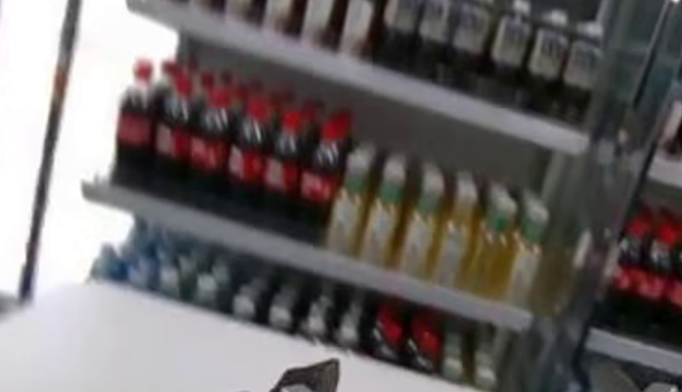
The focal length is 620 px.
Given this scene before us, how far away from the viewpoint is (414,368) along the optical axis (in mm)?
1189

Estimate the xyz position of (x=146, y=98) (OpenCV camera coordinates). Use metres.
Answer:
(-0.351, -0.178, 1.202)

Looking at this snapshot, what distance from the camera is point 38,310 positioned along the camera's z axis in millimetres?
593

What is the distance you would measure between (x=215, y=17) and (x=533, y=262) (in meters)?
0.74

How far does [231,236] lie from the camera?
1196 millimetres

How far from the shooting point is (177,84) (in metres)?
1.24

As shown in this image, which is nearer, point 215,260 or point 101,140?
point 215,260

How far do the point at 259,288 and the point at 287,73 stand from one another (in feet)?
1.64

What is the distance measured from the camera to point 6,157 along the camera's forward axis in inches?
75.94

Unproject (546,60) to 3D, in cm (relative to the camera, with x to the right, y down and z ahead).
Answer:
(39.2, -25.7, 113.7)

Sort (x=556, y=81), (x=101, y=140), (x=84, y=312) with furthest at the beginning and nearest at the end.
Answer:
(x=101, y=140) → (x=556, y=81) → (x=84, y=312)

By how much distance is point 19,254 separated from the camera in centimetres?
198.2

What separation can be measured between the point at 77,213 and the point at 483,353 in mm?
1194

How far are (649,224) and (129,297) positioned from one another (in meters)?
1.00

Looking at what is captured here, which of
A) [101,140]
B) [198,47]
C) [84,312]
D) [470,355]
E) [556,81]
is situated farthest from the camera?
[101,140]

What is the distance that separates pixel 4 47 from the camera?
1881 mm

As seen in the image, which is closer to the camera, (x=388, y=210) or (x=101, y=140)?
(x=388, y=210)

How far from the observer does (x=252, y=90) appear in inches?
53.33

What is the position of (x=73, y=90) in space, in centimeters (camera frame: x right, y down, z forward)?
(-71.0, -28.1, 179.2)

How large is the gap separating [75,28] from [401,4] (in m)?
0.56

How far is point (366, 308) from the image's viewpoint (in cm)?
133.7

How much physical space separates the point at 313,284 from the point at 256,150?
37.1cm
